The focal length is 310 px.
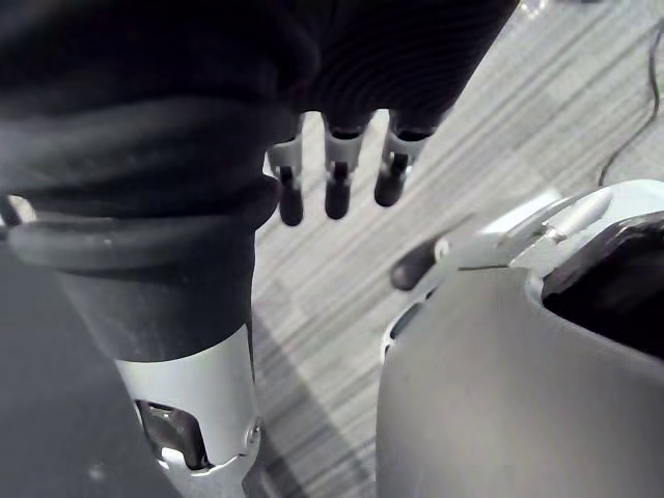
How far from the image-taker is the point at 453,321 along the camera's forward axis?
0.20m

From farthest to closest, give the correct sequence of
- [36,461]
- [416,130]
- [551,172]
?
1. [551,172]
2. [36,461]
3. [416,130]

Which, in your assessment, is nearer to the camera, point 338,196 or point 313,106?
point 313,106

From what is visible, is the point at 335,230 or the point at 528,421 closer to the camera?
the point at 528,421

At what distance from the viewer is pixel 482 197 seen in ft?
1.69

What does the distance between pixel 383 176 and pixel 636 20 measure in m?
0.62

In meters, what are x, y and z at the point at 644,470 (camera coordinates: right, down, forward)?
(0.100, 0.066, 0.091)

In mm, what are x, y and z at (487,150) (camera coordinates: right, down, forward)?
(272, -174, 512)

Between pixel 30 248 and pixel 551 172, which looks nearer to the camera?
pixel 30 248

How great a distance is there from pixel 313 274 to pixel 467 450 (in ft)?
1.60

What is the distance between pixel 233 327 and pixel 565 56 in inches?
26.01

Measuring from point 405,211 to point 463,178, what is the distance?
105mm

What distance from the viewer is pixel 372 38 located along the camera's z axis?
6.4cm

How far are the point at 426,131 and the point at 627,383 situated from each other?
117 mm

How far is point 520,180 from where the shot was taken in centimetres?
50.0

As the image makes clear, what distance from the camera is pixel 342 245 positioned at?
0.59 m

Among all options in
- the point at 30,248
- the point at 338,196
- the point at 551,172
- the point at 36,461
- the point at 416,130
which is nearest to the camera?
the point at 30,248

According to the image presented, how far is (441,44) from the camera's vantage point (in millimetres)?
67

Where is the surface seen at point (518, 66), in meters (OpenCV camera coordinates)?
(0.316, -0.304, 0.499)

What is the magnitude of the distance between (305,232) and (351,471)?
1.514 feet

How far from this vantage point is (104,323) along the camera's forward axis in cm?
5.5

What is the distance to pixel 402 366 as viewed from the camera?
7.53 inches

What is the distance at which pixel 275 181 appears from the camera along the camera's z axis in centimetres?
7.0
